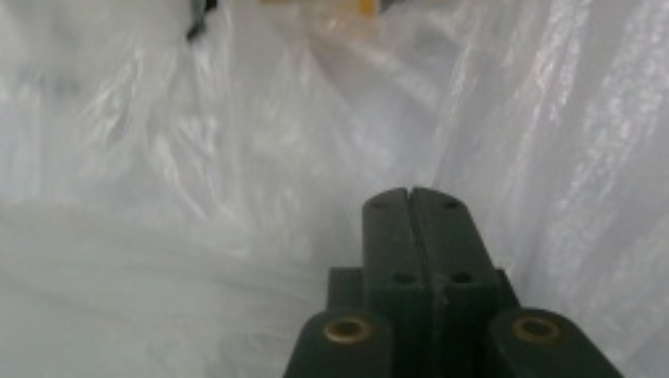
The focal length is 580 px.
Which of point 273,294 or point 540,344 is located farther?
point 273,294

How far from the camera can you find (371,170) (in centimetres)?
13.6

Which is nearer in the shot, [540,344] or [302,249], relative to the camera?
[540,344]

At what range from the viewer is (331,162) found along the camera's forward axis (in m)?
0.14

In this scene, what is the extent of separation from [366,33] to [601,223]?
0.07m

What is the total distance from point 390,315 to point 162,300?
8.3cm

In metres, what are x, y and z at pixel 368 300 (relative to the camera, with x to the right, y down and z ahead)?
(0.005, 0.015, 0.079)

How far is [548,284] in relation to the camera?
139mm

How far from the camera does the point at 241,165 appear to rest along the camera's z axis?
14.2 cm

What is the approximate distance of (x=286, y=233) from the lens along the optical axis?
14.0 centimetres

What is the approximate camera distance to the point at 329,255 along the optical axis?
0.14 meters

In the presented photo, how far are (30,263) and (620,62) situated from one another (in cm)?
14.7

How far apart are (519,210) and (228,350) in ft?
0.25

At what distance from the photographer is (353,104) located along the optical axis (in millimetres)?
138

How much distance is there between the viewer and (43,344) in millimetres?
141

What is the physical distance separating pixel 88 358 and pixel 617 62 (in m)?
0.14

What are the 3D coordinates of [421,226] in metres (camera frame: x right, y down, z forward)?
(0.014, 0.006, 0.093)

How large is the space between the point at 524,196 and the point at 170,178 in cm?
8.7

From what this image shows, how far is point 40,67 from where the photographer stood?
14.9cm

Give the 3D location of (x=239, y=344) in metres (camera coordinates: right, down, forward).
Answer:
(-0.023, 0.038, 0.139)
